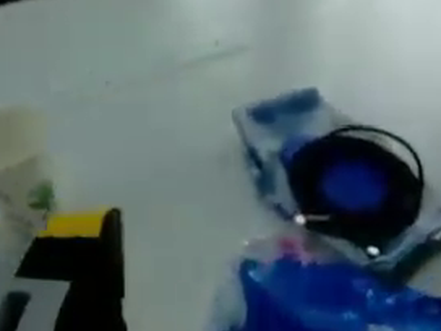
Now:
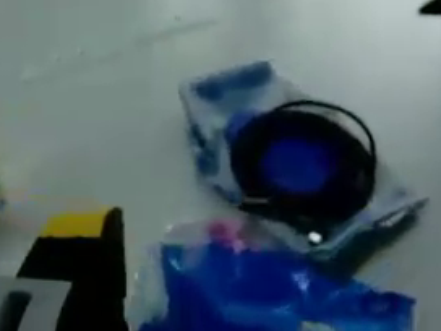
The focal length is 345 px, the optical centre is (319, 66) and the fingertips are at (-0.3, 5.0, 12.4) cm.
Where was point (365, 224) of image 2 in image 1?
[417, 238]
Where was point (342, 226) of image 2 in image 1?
[396, 240]
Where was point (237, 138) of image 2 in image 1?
[293, 161]
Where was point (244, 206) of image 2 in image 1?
[306, 223]
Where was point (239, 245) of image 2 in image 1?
[306, 259]
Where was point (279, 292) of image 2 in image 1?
[346, 300]
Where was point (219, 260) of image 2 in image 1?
[291, 272]
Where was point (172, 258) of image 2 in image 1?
[250, 271]
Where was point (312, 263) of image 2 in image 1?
[372, 273]
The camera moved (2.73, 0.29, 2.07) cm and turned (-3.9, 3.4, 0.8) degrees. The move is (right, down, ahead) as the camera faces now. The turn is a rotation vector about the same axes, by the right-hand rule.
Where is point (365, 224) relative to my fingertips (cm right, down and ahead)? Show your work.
Same point in image 1: (417, 238)
Lens distortion: too large to triangulate
Depth ~ 19.7 cm
Right of the camera ~ 2.8 cm
Down from the camera ~ 9.8 cm
Offset = (right, down, depth) - fingertips = (2.8, 9.8, 19.7) - (-0.3, 5.0, 12.4) = (3.1, 4.8, 7.3) cm
Would closing now pinch that exact spot? no
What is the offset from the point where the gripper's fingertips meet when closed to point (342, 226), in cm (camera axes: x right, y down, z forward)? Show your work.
Same point in image 1: (396, 240)
Lens distortion: too large to triangulate
Depth ~ 20.4 cm
Right of the camera ~ 1.5 cm
Down from the camera ~ 10.2 cm
Offset = (right, down, depth) - fingertips = (1.5, 10.2, 20.4) - (-0.3, 5.0, 12.4) = (1.8, 5.2, 8.0) cm
Would closing now pinch that exact spot? no
